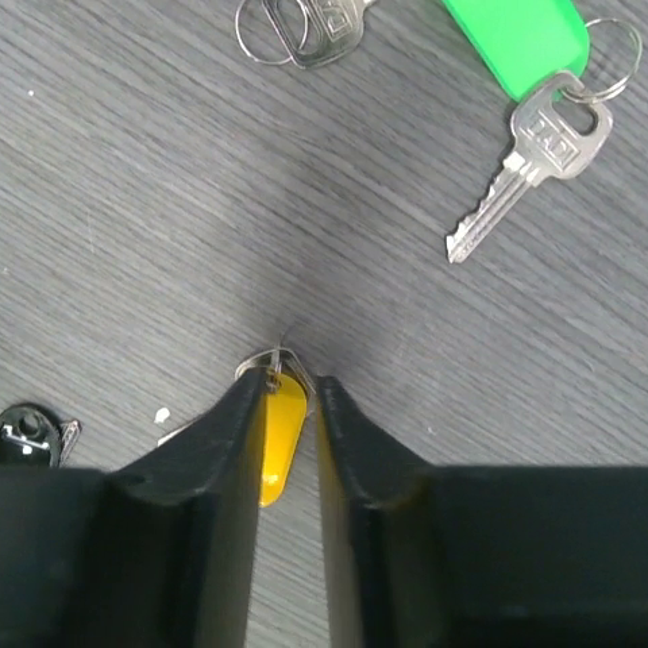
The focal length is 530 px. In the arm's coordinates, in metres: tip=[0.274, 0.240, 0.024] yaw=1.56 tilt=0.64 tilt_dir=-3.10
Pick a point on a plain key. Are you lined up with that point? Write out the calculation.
Plain key: pixel (552, 149)
Spot straight below the gripper: (288, 380)
Error right in the image ~ 0.068 m
Error up in the image ~ 0.065 m
Image right, in the arm's axes = (cos(yaw), sin(yaw)) = (cos(1.56), sin(1.56)) = (0.011, 1.000)
Image up, in the arm's axes = (-sin(yaw), cos(yaw)) = (-1.000, 0.011)
Move = error right * image right + error up * image up = 0.068 * (0.011, 1.000) + 0.065 * (-1.000, 0.011) = (-0.064, 0.069) m
Goal = tip + move = (0.274, 0.240) + (-0.064, 0.069) = (0.210, 0.309) m
Distance to move = sqrt((-0.064)**2 + 0.069**2) = 0.094 m
Lined up (within 0.02 m)? 0.094 >= 0.02, so no
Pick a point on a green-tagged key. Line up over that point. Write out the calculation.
Green-tagged key: pixel (528, 39)
Spot straight below the gripper: (288, 380)
Error right in the image ~ 0.058 m
Error up in the image ~ 0.090 m
Image right, in the arm's axes = (cos(yaw), sin(yaw)) = (cos(1.56), sin(1.56)) = (0.011, 1.000)
Image up, in the arm's axes = (-sin(yaw), cos(yaw)) = (-1.000, 0.011)
Move = error right * image right + error up * image up = 0.058 * (0.011, 1.000) + 0.090 * (-1.000, 0.011) = (-0.089, 0.059) m
Goal = tip + move = (0.274, 0.240) + (-0.089, 0.059) = (0.185, 0.299) m
Distance to move = sqrt((-0.089)**2 + 0.059**2) = 0.107 m
Lined up before the move (within 0.02 m)? 0.107 >= 0.02, so no
